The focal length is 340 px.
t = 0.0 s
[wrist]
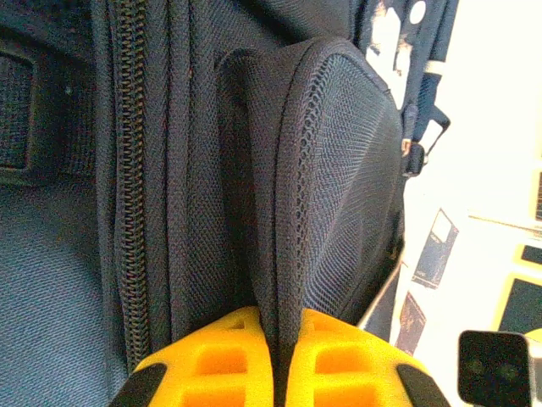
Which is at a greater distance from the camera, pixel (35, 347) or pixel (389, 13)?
pixel (389, 13)
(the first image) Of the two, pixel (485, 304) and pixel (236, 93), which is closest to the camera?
pixel (236, 93)
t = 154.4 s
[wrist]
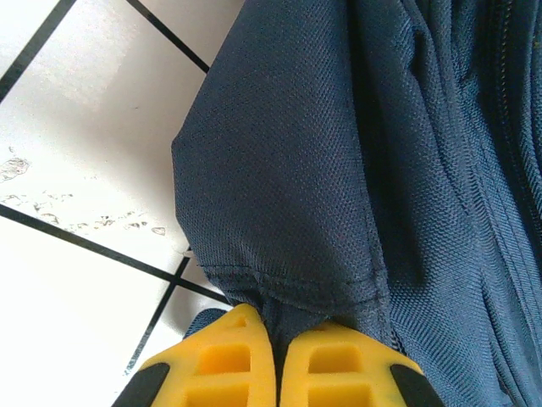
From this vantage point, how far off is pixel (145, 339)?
16.6 centimetres
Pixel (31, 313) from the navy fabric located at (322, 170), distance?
13.4 centimetres
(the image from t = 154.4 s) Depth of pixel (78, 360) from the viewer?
14.7 centimetres
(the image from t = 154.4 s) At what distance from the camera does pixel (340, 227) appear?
7.1 centimetres
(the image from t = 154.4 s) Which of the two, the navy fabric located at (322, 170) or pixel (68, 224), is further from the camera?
pixel (68, 224)
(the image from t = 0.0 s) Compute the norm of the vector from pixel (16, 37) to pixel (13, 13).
0.5 centimetres
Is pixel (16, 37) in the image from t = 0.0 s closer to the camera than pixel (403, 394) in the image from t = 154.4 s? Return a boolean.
false
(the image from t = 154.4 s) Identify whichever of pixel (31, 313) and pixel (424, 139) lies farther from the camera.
pixel (31, 313)
